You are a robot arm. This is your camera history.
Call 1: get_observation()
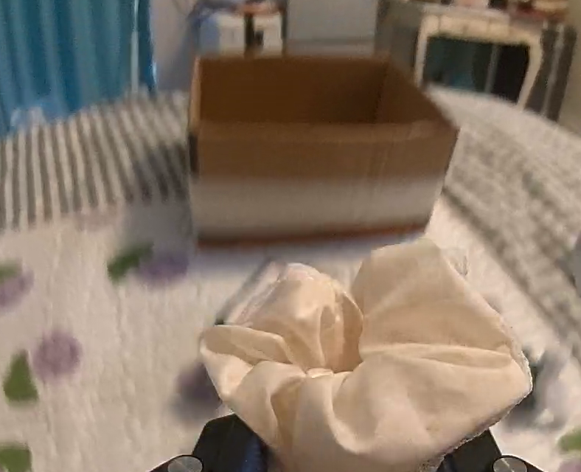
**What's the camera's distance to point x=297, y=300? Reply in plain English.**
Around 10.8 cm.

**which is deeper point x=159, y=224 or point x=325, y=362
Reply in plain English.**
That's point x=159, y=224.

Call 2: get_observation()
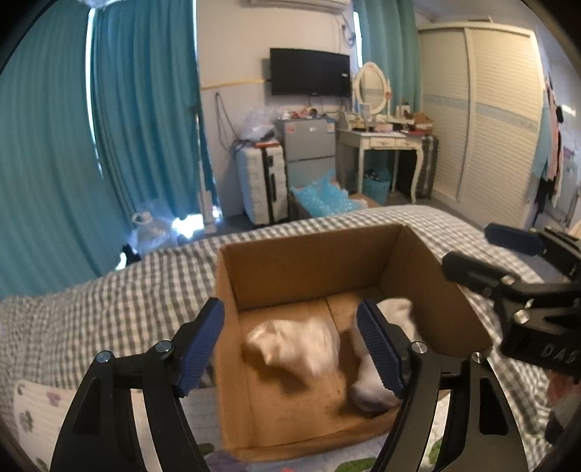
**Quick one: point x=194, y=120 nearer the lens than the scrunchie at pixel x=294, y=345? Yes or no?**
No.

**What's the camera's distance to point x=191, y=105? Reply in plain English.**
Roughly 146.0 cm.

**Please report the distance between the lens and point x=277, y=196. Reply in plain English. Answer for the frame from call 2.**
I'd say 161.1 cm.

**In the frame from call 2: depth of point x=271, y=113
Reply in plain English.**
Depth: 154.8 cm.

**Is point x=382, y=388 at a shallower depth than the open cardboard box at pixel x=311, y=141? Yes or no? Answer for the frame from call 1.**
Yes.

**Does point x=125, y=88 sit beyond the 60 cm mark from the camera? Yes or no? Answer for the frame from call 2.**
Yes.

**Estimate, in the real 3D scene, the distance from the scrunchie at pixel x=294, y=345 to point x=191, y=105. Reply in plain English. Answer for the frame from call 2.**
The distance is about 194.1 cm.

